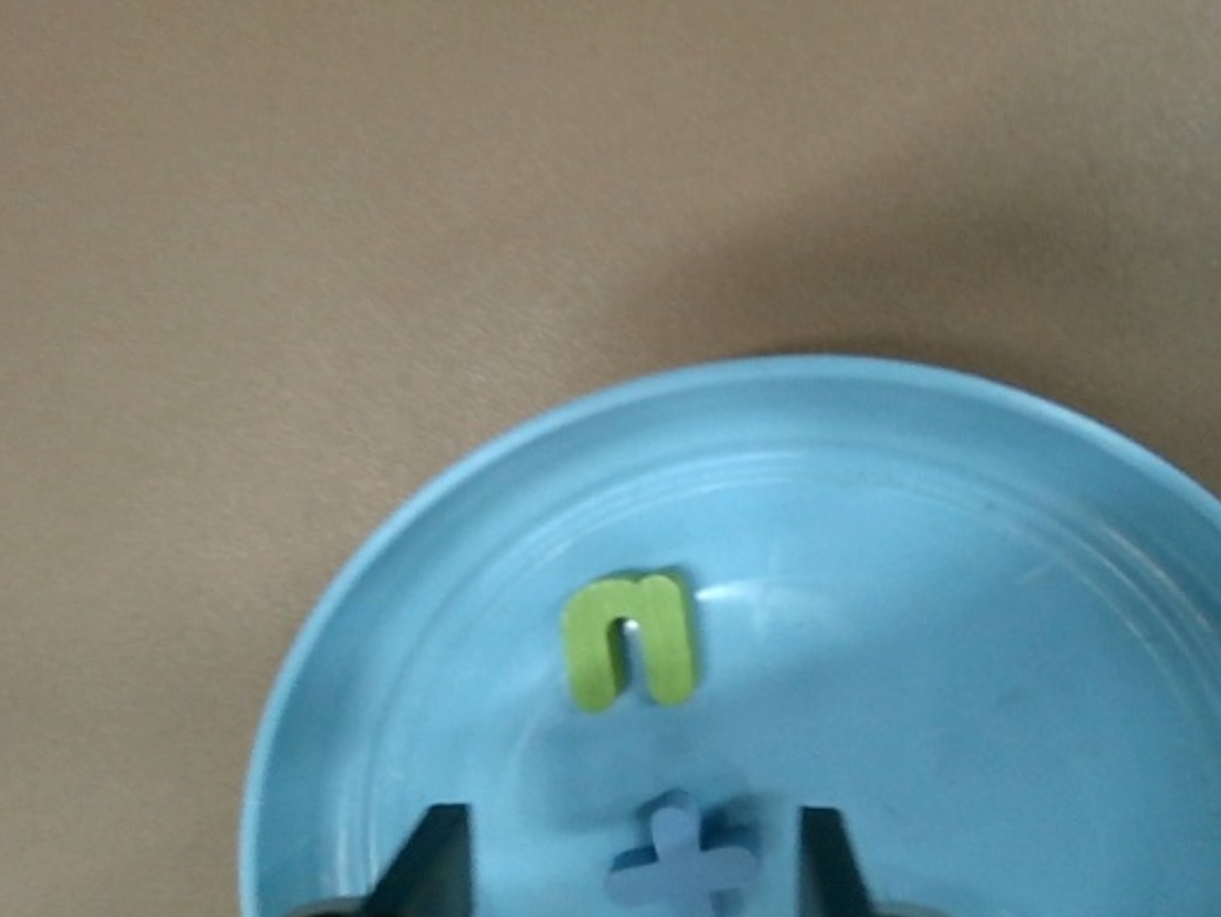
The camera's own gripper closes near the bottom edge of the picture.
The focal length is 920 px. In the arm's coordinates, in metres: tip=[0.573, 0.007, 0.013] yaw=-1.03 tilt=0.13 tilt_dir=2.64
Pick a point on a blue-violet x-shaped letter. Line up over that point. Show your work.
Blue-violet x-shaped letter: at (682, 866)
Going straight down, the gripper lands at: (640, 856)
Error right in the image ≈ 0.008 m
Error up in the image ≈ -0.002 m
Image right, in the arm's axes = (cos(yaw), sin(yaw)) = (cos(-1.03), sin(-1.03)) = (0.515, -0.857)
Image up, in the arm's axes = (-sin(yaw), cos(yaw)) = (0.857, 0.515)
Move = error right * image right + error up * image up = 0.008 * (0.515, -0.857) + (-0.002) * (0.857, 0.515) = (0.002, -0.008) m
New position = tip + move = (0.573, 0.007) + (0.002, -0.008) = (0.575, -0.001) m
Distance to move = sqrt(0.002^2 + (-0.008)^2) = 0.008 m
Lined up already (within 0.02 m)? 0.008 < 0.02, so yes
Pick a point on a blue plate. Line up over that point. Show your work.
Blue plate: at (1059, 670)
Going straight down, the gripper lands at: (640, 856)
Error right in the image ≈ 0.077 m
Error up in the image ≈ 0.037 m
Image right, in the arm's axes = (cos(yaw), sin(yaw)) = (cos(-1.03), sin(-1.03)) = (0.515, -0.857)
Image up, in the arm's axes = (-sin(yaw), cos(yaw)) = (0.857, 0.515)
Move = error right * image right + error up * image up = 0.077 * (0.515, -0.857) + 0.037 * (0.857, 0.515) = (0.071, -0.047) m
New position = tip + move = (0.573, 0.007) + (0.071, -0.047) = (0.644, -0.040) m
Distance to move = sqrt(0.071^2 + (-0.047)^2) = 0.085 m
Lined up already (within 0.02 m)? 0.085 >= 0.02, so no
